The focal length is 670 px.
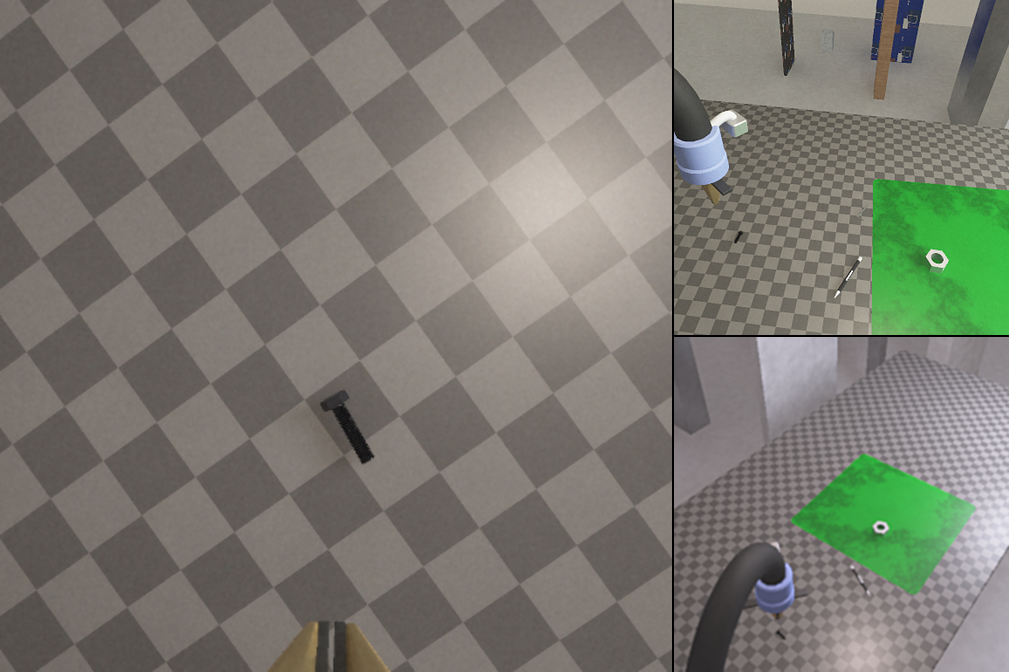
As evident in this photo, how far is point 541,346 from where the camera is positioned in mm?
253

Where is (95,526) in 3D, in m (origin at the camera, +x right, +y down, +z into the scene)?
(-0.093, 0.074, 0.261)

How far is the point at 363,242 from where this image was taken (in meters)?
0.254

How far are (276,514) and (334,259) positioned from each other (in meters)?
0.100

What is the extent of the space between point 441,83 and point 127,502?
199mm

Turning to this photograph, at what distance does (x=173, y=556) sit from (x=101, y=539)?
0.029 m

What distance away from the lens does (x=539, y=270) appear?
25.2 centimetres

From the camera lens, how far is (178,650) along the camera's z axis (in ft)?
0.855

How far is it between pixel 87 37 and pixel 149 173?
57 millimetres

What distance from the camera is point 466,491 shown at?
25.5 centimetres

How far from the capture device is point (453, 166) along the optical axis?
0.828 feet

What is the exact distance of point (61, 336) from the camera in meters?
0.260

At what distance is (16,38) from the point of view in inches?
10.15

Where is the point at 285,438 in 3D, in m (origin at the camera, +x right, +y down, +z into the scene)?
(-0.019, 0.039, 0.257)

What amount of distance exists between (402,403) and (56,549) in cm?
14.6

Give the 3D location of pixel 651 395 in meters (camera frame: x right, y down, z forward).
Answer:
(0.117, 0.022, 0.251)

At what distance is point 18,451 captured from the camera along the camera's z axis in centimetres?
26.1
